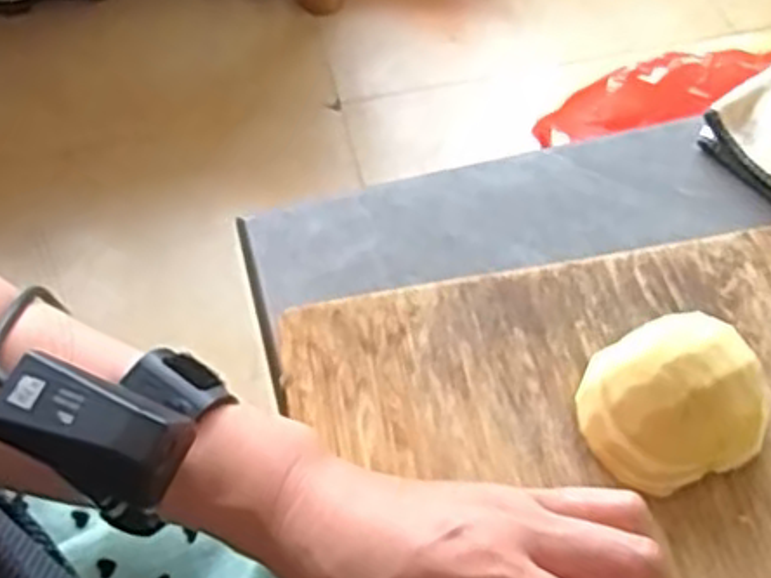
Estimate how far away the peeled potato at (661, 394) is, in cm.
40.2
